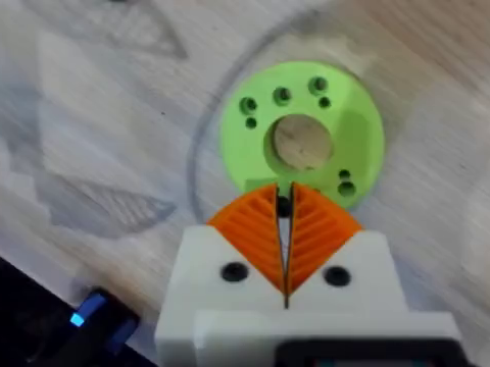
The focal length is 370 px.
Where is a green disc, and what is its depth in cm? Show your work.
Pixel: (308, 88)
Opposite edges: (223, 117), (382, 142)
Size in the image = √((382 − 223)² + (142 − 117)²) = 161 px
Real size ≈ 8.5 cm
Depth = focal length × real size ÷ size in the image = 370 × 8.5 ÷ 161 = 19.5 cm
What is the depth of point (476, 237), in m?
0.218
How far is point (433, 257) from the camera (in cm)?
22.9
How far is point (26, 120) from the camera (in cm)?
25.5
